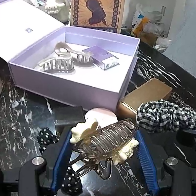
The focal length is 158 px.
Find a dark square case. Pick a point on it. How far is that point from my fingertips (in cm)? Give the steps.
Where the fingertips would meet: pixel (103, 131), depth ≈ 13.1 cm
Dark square case: pixel (69, 115), depth ≈ 21.4 cm
Ahead = object depth - fingertip depth = 21.4 - 13.1 = 8.3 cm
Right of the fingertips ≈ -4.7 cm
Down from the fingertips ≈ 0.1 cm
Total distance = sqrt(ahead^2 + right^2 + down^2) = sqrt(8.3^2 + (-4.7)^2 + 0.1^2) = 9.5 cm
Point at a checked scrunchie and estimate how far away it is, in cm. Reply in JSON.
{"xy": [165, 118], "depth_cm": 13.2}
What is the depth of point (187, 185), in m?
0.06
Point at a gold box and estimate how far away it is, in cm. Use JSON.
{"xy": [146, 95], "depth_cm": 25.2}
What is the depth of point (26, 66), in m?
0.32
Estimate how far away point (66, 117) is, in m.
0.21
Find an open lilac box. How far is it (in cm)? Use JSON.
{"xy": [76, 86], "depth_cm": 24.1}
